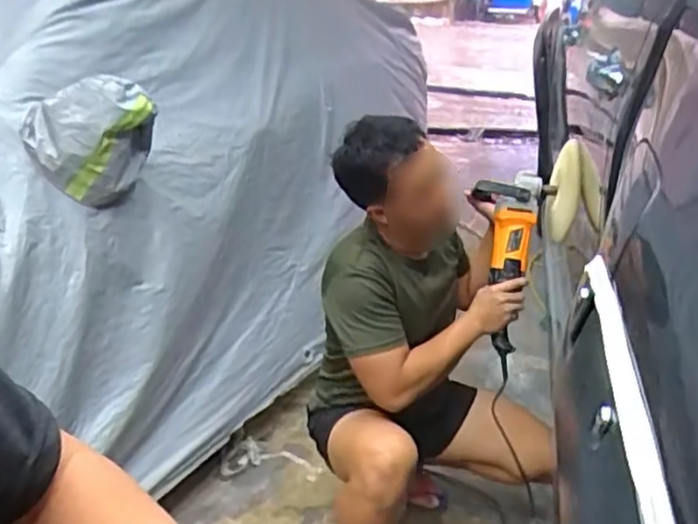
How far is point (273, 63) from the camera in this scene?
2121mm

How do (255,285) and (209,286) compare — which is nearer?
(209,286)

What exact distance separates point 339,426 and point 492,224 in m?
0.532

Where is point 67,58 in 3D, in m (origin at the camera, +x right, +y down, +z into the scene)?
(-0.628, -0.455, 1.530)

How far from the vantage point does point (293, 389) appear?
2.077 m

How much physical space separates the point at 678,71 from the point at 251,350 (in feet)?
4.312

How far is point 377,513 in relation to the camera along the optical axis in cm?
132.6

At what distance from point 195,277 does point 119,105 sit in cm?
46.8

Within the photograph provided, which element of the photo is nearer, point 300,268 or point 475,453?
point 475,453

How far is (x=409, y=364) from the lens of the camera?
54.97 inches

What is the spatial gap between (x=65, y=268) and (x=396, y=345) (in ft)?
2.262

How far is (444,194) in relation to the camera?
1.419 meters

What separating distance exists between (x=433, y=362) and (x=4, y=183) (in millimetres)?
921

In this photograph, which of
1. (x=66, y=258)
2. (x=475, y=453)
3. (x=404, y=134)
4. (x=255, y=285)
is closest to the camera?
(x=404, y=134)

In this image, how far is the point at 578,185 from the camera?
4.765 feet

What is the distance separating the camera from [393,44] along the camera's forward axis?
284.1cm

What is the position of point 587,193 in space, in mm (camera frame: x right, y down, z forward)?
(487, -141, 1402)

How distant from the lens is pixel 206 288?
1691 mm

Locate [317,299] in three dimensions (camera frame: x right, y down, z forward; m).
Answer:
(-0.099, 0.117, 2.154)

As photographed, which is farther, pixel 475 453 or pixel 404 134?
pixel 475 453

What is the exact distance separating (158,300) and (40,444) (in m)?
1.255

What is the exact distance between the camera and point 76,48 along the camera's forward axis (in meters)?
1.545

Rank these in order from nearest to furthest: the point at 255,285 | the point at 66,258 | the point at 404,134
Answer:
the point at 404,134, the point at 66,258, the point at 255,285
